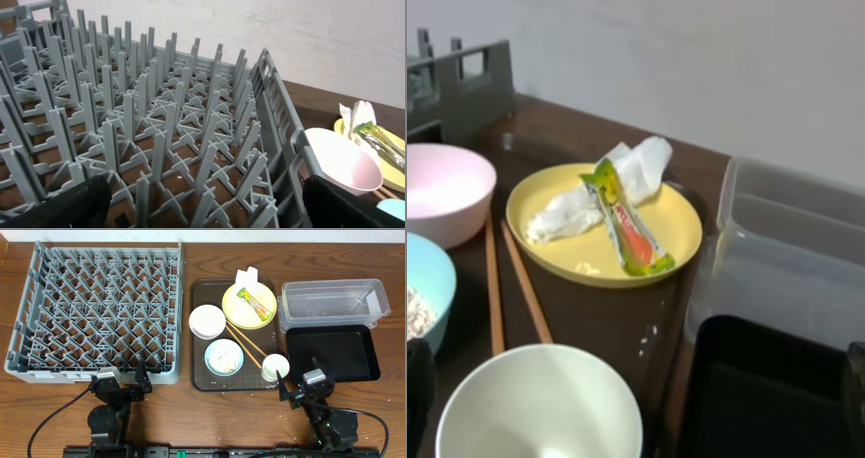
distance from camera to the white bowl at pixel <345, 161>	13.3 inches.
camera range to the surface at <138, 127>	12.2 inches.
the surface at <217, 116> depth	9.7 inches.
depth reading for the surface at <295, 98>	21.0 inches.
